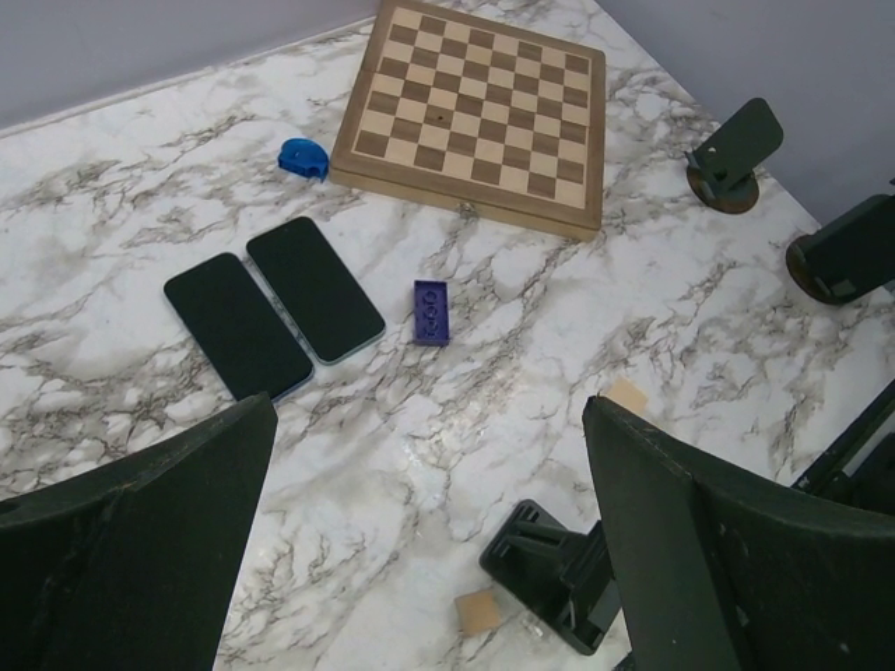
How far are the gripper fingertips from the purple brick? No need to be exact.
383 millimetres.
Is the phone at (253, 350) to your left, gripper-wise? (yes/no)
Yes.
Tell me the along-axis distance from the gripper's tips to the phone at (253, 350). No need to be exact.
217 millimetres.
